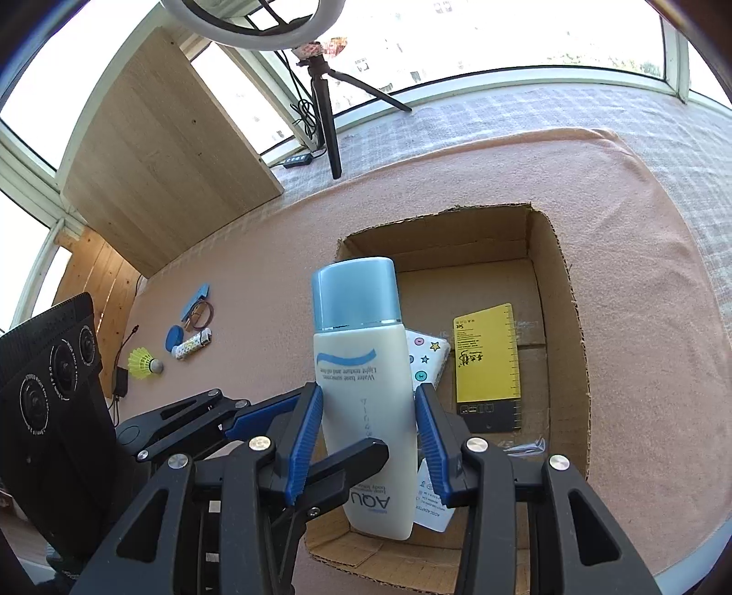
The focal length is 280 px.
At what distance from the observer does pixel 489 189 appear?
26.6cm

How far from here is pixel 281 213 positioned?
0.41m

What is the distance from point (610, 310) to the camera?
17.1cm

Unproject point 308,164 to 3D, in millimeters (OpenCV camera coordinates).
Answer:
(-107, -277, 450)

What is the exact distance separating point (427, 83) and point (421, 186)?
290 mm

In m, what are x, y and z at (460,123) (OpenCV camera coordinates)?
(0.140, -0.290, 0.333)

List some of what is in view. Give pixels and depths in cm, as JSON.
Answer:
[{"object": "patterned lighter", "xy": [195, 343], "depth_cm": 36.9}, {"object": "pale blue cap", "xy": [356, 295], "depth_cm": 11.9}, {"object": "yellow-and-black flat card package", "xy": [488, 366], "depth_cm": 19.8}, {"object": "open brown cardboard box", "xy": [562, 284], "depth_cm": 15.0}, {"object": "blue round case", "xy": [172, 336], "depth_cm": 41.1}, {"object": "yellow shuttlecock", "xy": [144, 361], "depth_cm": 40.5}]

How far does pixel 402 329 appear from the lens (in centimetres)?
12.2

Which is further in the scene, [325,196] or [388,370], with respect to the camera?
[325,196]

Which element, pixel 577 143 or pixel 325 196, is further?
pixel 325 196

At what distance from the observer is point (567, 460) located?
0.06 m

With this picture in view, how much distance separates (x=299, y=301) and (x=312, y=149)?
337 millimetres

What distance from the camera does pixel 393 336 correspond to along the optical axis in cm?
11.6

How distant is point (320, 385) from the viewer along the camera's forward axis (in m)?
0.12

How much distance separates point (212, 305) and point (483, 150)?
0.45 meters

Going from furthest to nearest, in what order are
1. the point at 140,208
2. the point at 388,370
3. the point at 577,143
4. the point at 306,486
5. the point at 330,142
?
the point at 140,208 > the point at 330,142 > the point at 577,143 > the point at 388,370 > the point at 306,486

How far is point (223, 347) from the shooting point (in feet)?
1.16

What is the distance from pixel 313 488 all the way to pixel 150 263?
0.78 metres
